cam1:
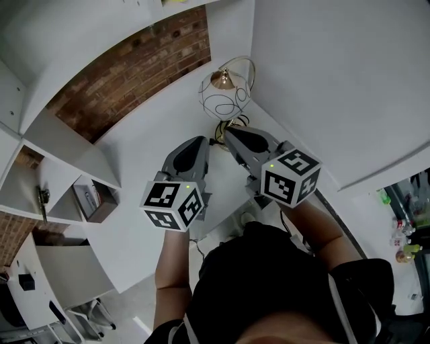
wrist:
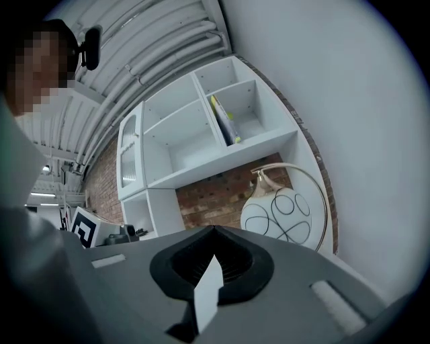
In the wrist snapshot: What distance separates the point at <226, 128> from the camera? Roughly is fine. It's roughly 39 centimeters from the lens.
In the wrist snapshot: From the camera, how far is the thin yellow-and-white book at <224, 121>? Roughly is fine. Around 38 centimeters.
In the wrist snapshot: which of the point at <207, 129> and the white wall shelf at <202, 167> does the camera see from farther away That's the point at <207, 129>.
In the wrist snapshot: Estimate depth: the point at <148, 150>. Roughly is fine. About 52 centimeters.
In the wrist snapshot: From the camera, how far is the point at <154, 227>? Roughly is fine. Depth: 40 centimeters.
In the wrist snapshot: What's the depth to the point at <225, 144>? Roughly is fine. The depth is 36 centimeters.
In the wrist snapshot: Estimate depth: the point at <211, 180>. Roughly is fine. I'd estimate 68 centimeters.
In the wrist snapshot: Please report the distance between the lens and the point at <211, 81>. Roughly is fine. The depth is 59 centimeters.
